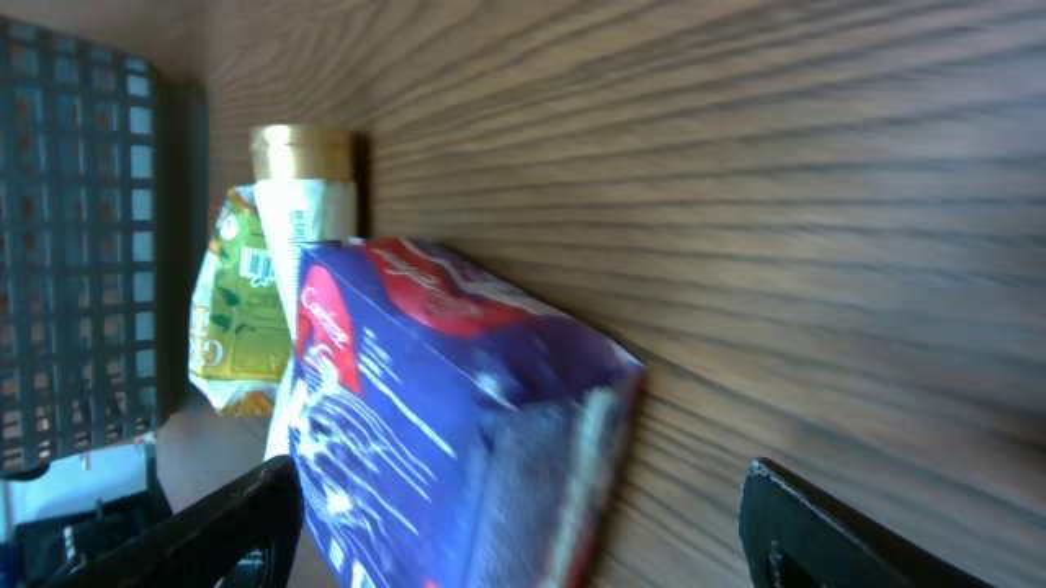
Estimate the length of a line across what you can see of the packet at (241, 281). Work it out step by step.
True span ≈ 13.2 cm
Edges: (237, 416), (245, 189)
Span in the image = √((245 - 237)² + (416 - 189)²) = 227 px
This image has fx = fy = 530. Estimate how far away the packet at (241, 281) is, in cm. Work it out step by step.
Distance = focal length · true span / span in the image = 530 · 13.2 / 227 = 30.8 cm
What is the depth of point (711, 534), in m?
0.143
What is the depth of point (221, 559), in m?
0.071
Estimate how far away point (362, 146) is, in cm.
27.3
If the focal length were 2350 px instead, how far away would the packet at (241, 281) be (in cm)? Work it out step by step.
Distance = focal length · true span / span in the image = 2350 · 13.2 / 227 = 136.7 cm
